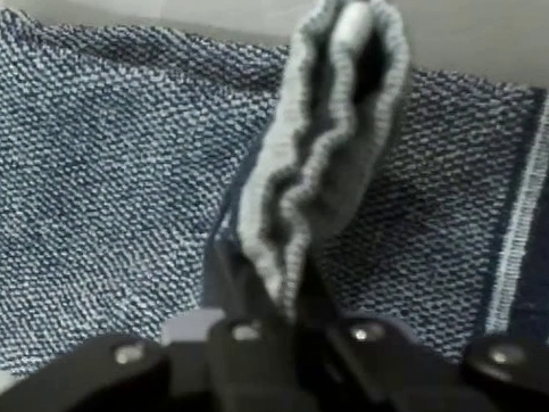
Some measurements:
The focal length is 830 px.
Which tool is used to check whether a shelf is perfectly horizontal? A spirit level
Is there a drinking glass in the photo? No, there isn't.
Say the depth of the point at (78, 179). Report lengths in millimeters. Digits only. 343
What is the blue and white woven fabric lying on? It is lying on a pale, greyish surface.
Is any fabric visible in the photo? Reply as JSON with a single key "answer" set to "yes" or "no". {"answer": "yes"}
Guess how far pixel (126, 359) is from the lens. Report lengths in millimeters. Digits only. 116
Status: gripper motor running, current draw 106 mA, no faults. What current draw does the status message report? 106 mA
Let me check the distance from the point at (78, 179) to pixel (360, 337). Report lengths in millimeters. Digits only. 234
